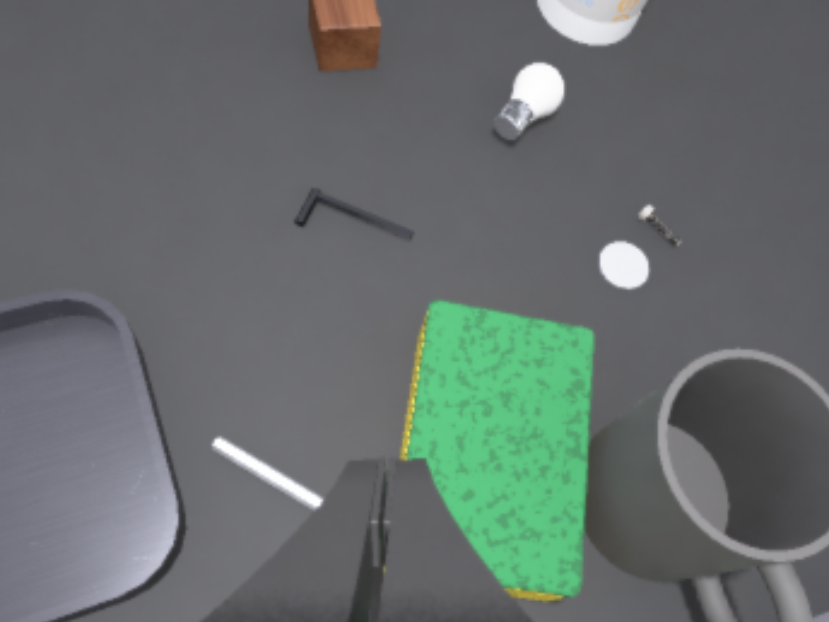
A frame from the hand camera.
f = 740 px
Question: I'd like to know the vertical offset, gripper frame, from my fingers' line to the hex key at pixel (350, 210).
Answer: Up by 4.9 cm

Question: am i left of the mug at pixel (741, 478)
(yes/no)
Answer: Yes

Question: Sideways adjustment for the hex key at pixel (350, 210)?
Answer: Left by 2.3 cm

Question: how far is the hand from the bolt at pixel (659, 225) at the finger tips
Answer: 22.4 cm

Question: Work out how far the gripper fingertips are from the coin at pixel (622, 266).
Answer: 20.0 cm

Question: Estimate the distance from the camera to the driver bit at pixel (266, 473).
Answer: 27.6 cm

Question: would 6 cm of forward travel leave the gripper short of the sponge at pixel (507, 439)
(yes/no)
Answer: Yes

